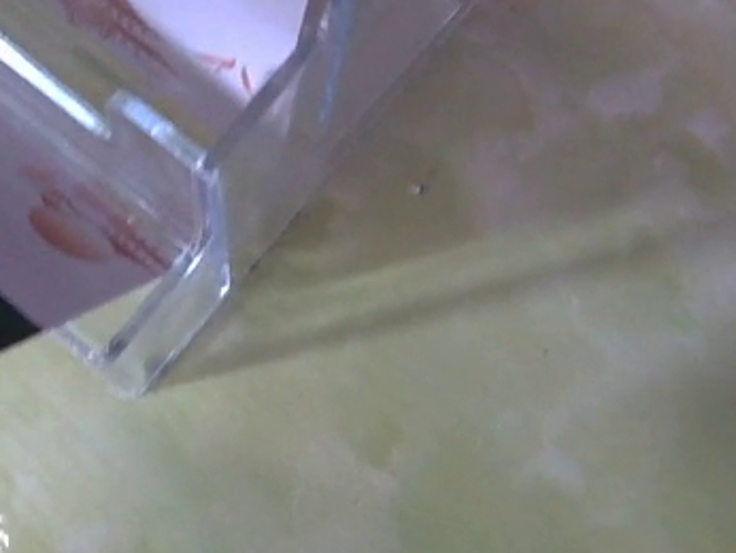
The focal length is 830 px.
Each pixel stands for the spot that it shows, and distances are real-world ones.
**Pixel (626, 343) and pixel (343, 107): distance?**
About 5.9cm

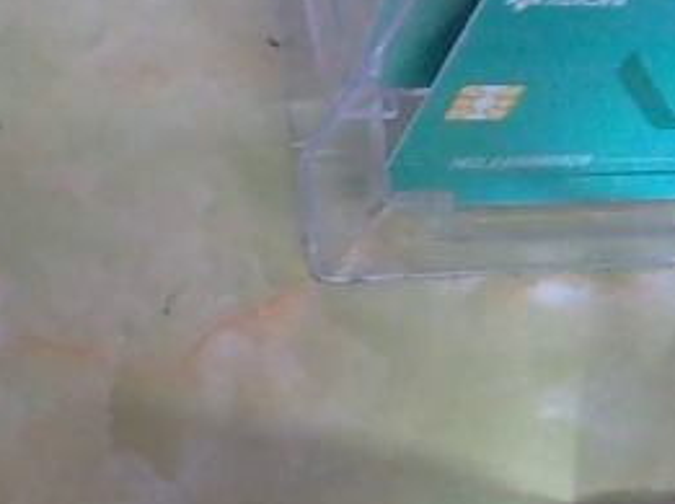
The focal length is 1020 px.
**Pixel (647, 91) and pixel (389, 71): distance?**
About 4.5cm

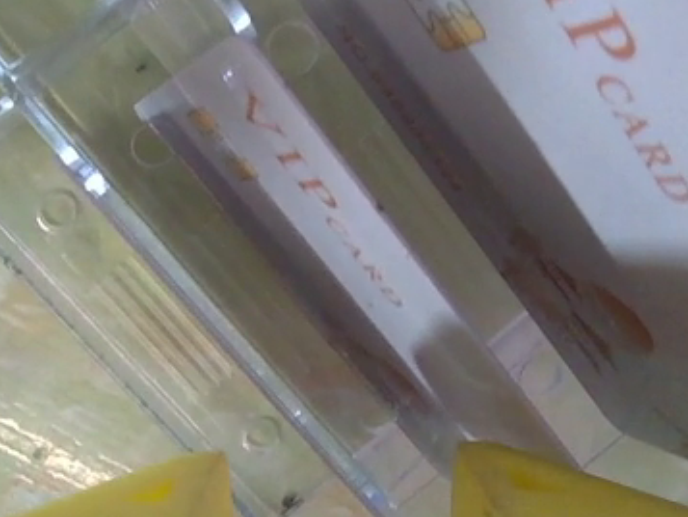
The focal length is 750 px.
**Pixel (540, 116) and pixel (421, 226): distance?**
About 8.1cm

